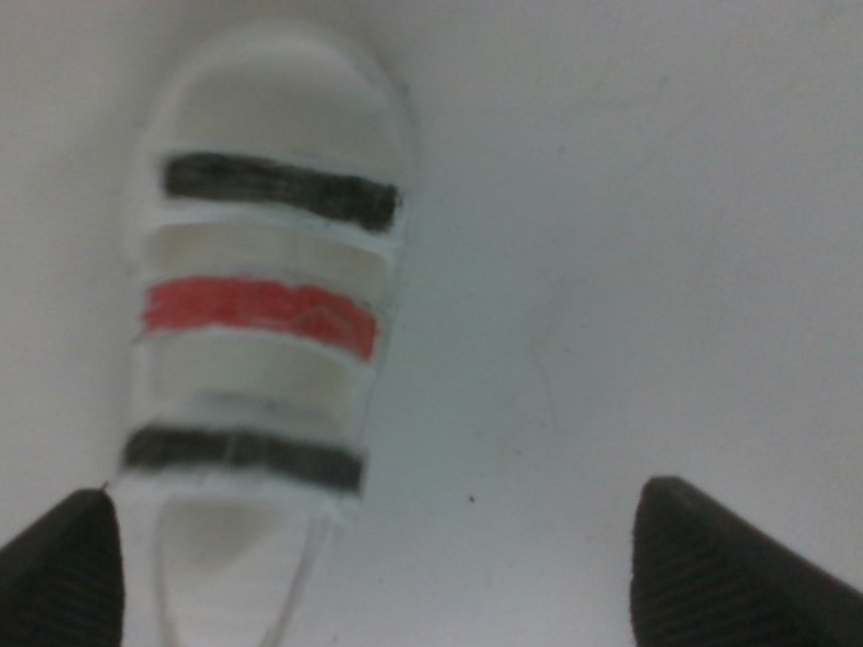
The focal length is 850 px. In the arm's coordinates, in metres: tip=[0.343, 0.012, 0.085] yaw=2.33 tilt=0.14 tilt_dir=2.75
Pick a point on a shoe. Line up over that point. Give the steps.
Shoe: pixel (264, 320)
Going straight down, the gripper lands at: (342, 444)
Error right in the image ~ -0.013 m
Error up in the image ~ 0.024 m
Image right, in the arm's axes = (cos(yaw), sin(yaw)) = (cos(2.33), sin(2.33)) = (-0.688, 0.725)
Image up, in the arm's axes = (-sin(yaw), cos(yaw)) = (-0.725, -0.688)
Move = error right * image right + error up * image up = -0.013 * (-0.688, 0.725) + 0.024 * (-0.725, -0.688) = (-0.008, -0.026) m
New position = tip + move = (0.343, 0.012) + (-0.008, -0.026) = (0.335, -0.014) m
Length of the move = sqrt((-0.008)**2 + (-0.026)**2) = 0.027 m
Lined up before the move (within 0.02 m)? 0.027 >= 0.02, so no
